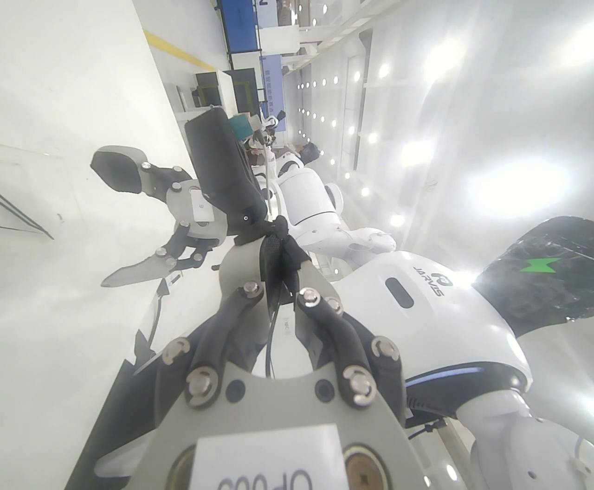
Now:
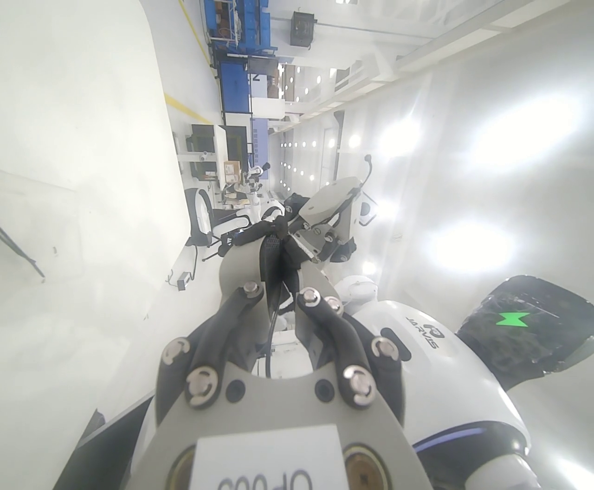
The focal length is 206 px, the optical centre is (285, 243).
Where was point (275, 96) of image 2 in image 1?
[288, 23]
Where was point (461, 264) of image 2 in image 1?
[504, 211]
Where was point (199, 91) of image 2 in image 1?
[199, 31]
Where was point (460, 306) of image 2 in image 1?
[497, 255]
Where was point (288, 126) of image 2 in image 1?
[305, 61]
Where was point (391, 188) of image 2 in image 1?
[428, 126]
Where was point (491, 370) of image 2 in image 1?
[505, 316]
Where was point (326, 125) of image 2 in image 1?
[350, 52]
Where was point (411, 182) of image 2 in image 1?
[453, 116]
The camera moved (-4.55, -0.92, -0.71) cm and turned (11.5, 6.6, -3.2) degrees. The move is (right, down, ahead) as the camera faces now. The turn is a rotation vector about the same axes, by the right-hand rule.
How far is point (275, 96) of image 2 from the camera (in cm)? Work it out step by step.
In image 1: (288, 23)
Lens distortion: small
Without the rotation = (288, 23) rotated by (-11.5, -6.6, 3.2) degrees = (275, 96)
Disparity in x = 275 − 275 = 0 px, too small to triangulate
Estimated depth ≈ 594.6 cm
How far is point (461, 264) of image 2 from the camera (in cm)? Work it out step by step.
In image 1: (504, 211)
Lens distortion: small
Without the rotation = (504, 211) rotated by (-11.5, -6.6, 3.2) degrees = (458, 264)
Disparity in x = 458 − 461 = -3 px, too small to triangulate
Estimated depth ≈ 361.2 cm
